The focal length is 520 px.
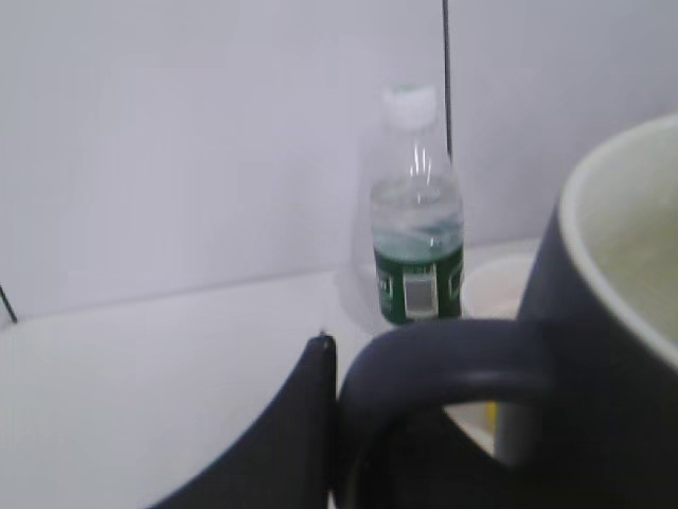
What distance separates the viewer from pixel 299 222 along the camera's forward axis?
1.452 feet

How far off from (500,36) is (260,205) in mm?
227

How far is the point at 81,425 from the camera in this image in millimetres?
332

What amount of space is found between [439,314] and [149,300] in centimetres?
26.0

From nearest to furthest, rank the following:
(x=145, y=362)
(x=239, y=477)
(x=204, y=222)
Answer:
(x=239, y=477) → (x=145, y=362) → (x=204, y=222)

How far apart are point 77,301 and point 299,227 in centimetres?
20.2

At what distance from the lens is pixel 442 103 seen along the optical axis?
1.353 feet

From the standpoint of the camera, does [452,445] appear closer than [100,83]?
Yes

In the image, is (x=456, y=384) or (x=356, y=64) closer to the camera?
(x=456, y=384)

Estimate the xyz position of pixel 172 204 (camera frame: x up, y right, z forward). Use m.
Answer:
(0.027, -0.136, 0.425)

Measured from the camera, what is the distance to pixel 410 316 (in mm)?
332

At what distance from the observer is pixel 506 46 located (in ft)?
1.301

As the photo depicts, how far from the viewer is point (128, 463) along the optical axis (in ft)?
0.985

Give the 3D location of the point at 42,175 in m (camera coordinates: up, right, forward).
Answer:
(0.047, -0.228, 0.405)

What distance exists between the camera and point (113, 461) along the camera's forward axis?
30.3cm

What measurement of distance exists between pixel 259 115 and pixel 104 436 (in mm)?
244

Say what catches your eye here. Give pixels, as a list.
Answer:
- gray cup (593,350)
- water bottle (416,212)

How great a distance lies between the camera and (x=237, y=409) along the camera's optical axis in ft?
1.071
